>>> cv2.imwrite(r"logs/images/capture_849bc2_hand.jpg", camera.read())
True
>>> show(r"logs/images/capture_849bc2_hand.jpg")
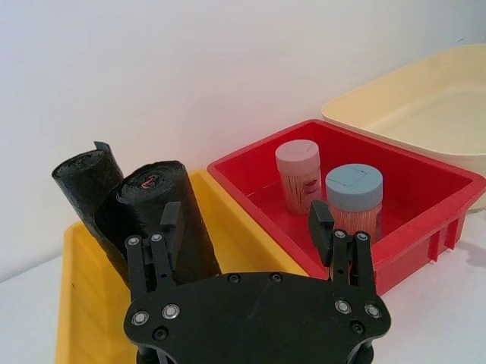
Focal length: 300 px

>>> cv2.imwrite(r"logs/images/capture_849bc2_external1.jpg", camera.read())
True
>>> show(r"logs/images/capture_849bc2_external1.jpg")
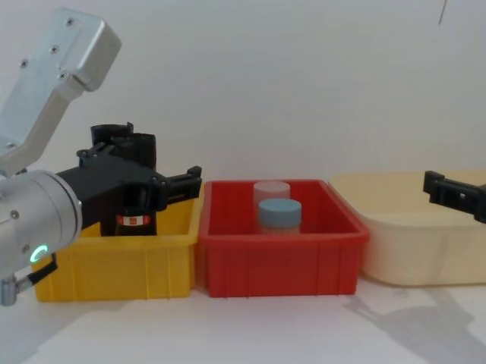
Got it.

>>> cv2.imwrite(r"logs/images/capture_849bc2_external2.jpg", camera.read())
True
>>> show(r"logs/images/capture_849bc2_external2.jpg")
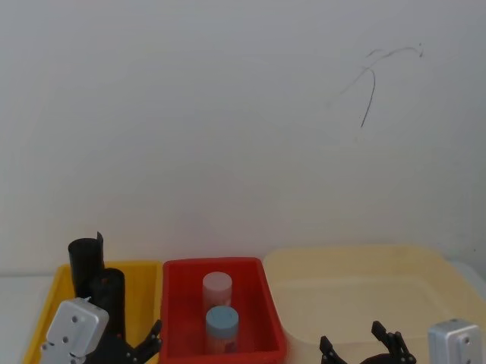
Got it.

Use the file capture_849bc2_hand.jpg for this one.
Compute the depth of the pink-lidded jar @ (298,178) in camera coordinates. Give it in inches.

13.0 in

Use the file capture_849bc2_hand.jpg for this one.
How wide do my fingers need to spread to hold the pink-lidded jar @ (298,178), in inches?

1.8 in

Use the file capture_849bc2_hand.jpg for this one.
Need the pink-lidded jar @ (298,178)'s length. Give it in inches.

3.5 in

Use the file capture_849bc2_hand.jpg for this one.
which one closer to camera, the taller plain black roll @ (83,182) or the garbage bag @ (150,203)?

the garbage bag

